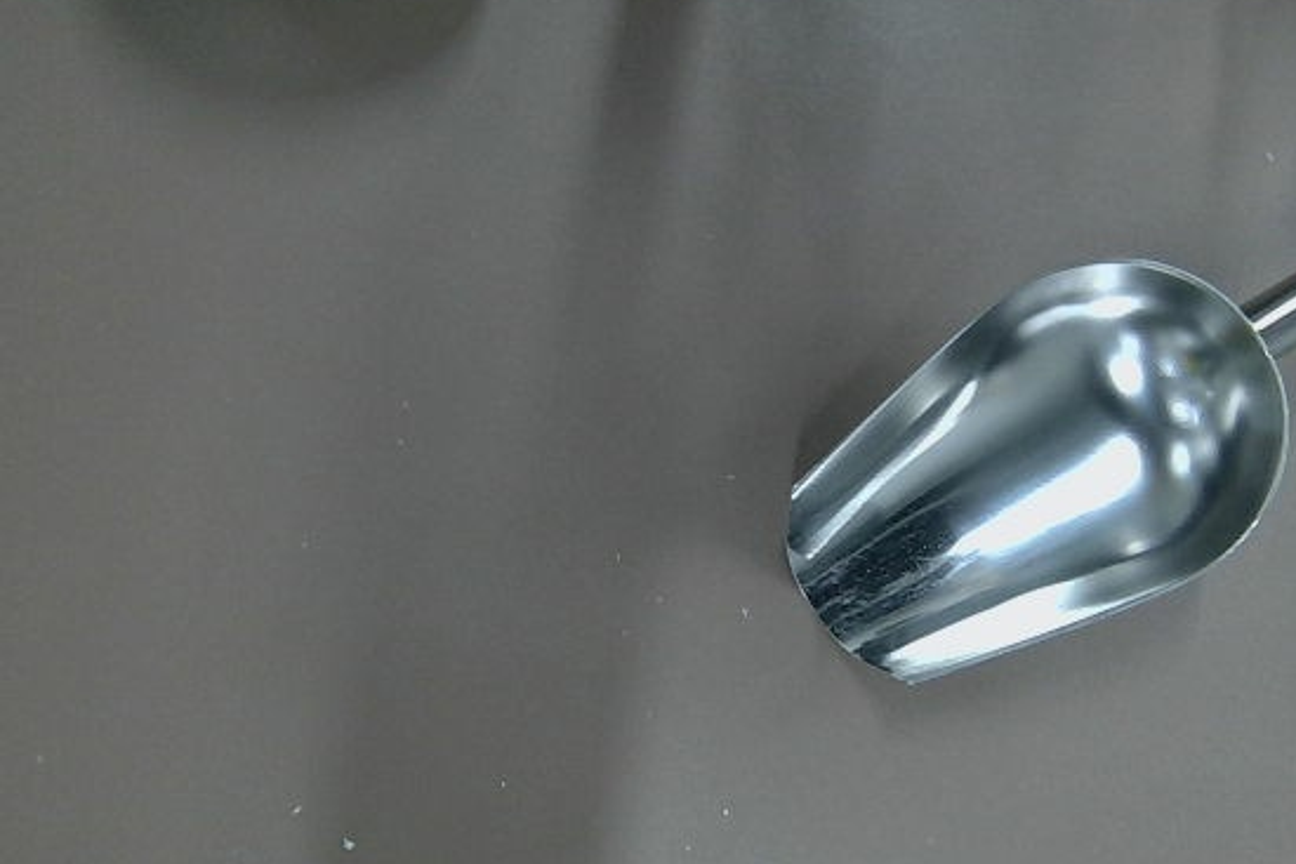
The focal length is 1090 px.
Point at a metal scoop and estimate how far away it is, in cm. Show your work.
Position in the image: (1080, 453)
Edge pixels: (1112, 261), (1224, 553)
Span in the image = sqrt((1224 - 1112)^2 + (553 - 261)^2) = 313 px
Real span: about 9.1 cm
Distance from the camera = focal length * real span / span in the image = 1090 * 9.1 / 313 = 31.7 cm
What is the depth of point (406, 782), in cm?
34.3
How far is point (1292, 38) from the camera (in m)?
0.35
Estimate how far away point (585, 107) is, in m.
0.35
